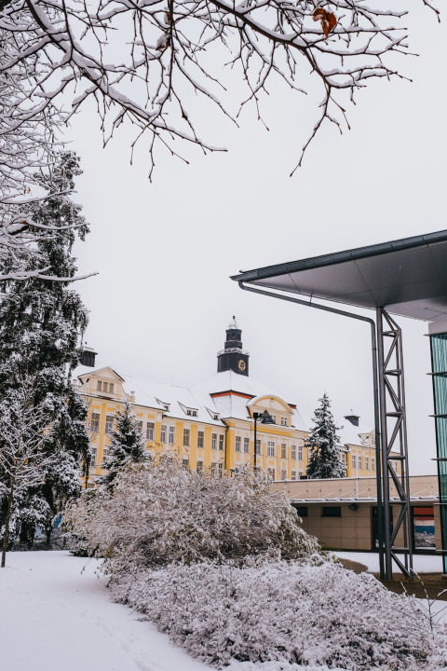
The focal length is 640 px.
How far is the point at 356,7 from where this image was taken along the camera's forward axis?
318 cm

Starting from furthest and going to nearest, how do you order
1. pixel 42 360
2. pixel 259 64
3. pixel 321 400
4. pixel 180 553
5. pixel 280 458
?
pixel 280 458 > pixel 321 400 > pixel 42 360 > pixel 180 553 > pixel 259 64

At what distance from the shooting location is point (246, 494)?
42.8 ft

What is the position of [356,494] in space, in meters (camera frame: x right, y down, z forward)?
(6.40, 7.65, 30.73)

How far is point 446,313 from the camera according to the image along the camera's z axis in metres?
18.2

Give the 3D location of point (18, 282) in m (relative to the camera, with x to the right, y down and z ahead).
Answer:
(-8.20, -2.10, 26.09)

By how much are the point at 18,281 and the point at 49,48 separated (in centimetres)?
1906

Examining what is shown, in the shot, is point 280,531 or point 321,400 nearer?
point 280,531

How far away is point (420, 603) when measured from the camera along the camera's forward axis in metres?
8.63

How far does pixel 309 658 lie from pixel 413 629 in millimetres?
1240

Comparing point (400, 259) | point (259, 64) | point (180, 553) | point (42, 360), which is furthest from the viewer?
point (42, 360)

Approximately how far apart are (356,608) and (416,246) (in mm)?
8562

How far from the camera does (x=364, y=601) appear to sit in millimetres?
7786

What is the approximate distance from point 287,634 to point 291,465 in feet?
193

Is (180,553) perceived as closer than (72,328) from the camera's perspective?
Yes

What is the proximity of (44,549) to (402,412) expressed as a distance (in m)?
17.0

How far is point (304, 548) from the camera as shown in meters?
13.1

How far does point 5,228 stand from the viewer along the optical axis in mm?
4921

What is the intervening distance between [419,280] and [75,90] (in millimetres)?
12773

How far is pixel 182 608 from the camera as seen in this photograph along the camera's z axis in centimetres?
865

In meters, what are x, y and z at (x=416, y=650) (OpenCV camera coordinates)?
(2.06, 3.36, 6.76)

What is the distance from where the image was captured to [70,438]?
2667 centimetres

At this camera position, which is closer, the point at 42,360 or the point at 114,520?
the point at 114,520
